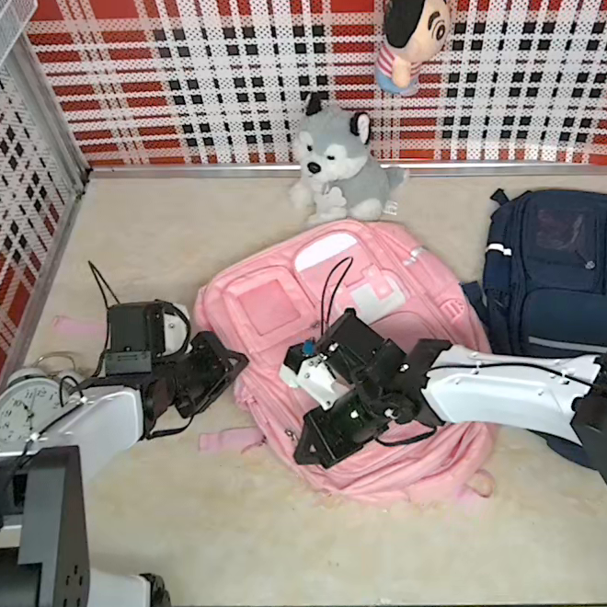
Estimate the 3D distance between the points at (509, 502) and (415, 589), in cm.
15.9
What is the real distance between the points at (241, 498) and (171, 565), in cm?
10.9
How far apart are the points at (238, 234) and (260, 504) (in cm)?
45.3
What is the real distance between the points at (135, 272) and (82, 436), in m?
0.586
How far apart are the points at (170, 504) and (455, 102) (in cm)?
78.5
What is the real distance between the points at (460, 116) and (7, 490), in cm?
94.3
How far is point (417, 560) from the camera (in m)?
0.817
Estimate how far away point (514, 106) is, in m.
1.206
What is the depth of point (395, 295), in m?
1.000
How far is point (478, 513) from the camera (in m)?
0.848
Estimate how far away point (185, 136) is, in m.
1.240
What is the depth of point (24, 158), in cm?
110.7
